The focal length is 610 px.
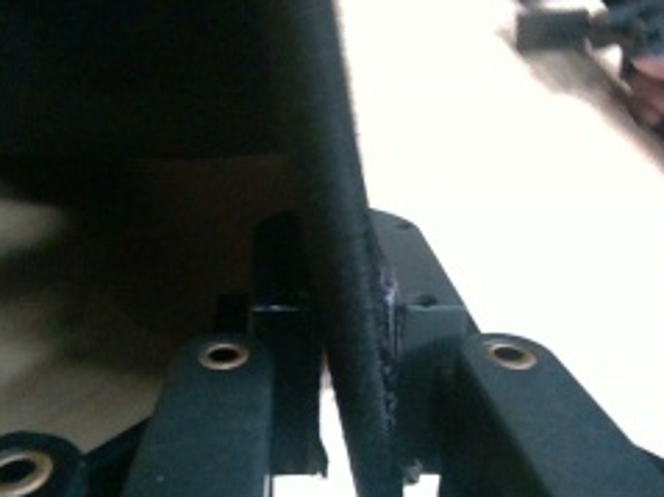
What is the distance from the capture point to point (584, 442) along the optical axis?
0.061 m

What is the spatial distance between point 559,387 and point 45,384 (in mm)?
112

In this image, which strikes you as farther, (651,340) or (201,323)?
(651,340)

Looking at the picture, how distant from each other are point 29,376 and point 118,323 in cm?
2.6

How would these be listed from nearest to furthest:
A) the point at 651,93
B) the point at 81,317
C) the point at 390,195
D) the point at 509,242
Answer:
1. the point at 81,317
2. the point at 390,195
3. the point at 509,242
4. the point at 651,93

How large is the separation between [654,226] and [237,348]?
344 millimetres

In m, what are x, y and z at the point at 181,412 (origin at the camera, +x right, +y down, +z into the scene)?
(-0.016, 0.017, 0.062)

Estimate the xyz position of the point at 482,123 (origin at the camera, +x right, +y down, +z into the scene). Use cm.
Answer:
(7.5, -6.3, 31.3)

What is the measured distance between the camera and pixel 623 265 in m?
0.312

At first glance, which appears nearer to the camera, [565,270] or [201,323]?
[201,323]

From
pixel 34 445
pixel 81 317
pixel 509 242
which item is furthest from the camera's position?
pixel 509 242

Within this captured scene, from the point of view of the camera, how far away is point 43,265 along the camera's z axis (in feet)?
0.480

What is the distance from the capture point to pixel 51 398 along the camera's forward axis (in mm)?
131

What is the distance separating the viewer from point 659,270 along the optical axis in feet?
1.086

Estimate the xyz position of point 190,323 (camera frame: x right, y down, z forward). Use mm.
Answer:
(-39, 20, 162)

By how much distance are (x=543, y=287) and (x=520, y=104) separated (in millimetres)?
136

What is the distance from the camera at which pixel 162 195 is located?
0.587 ft

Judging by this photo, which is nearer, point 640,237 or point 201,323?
point 201,323

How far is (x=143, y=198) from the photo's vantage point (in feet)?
0.572

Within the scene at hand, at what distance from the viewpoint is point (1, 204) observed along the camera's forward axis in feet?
0.487

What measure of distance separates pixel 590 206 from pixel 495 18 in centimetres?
15.6

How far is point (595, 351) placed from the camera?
257mm

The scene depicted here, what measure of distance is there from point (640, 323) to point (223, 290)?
0.207 m
